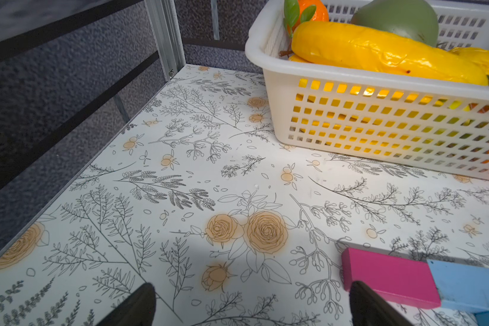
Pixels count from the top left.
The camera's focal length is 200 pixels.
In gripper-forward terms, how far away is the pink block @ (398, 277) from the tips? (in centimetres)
~4 cm
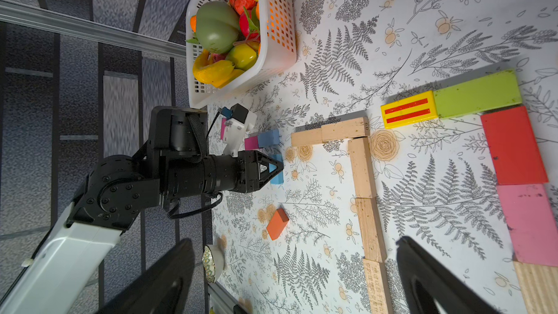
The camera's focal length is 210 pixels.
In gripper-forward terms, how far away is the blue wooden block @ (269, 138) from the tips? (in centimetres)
~32 cm
